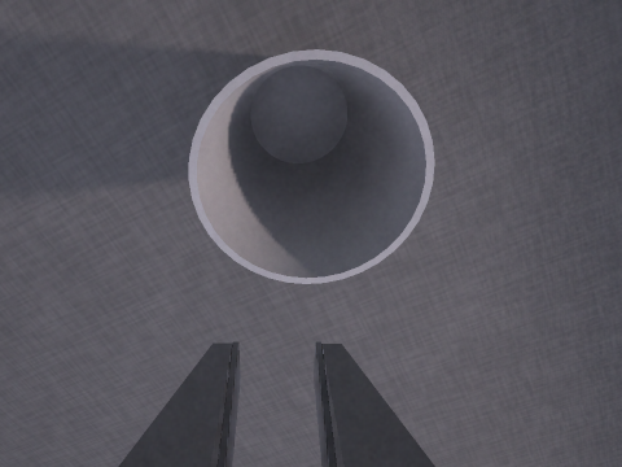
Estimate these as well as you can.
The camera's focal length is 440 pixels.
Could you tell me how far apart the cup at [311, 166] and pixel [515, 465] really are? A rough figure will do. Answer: Approx. 35 cm
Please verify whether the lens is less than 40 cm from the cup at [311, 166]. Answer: Yes
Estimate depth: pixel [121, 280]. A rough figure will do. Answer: Approx. 31 cm
